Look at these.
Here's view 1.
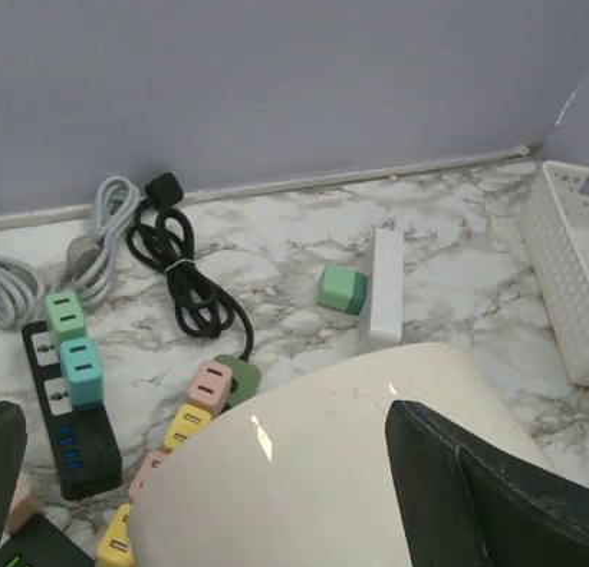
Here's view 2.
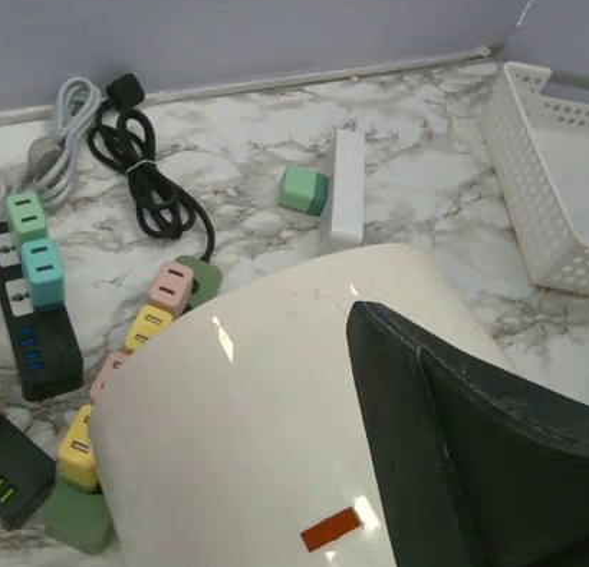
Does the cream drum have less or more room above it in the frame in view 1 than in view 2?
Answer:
More.
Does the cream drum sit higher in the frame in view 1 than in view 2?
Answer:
No.
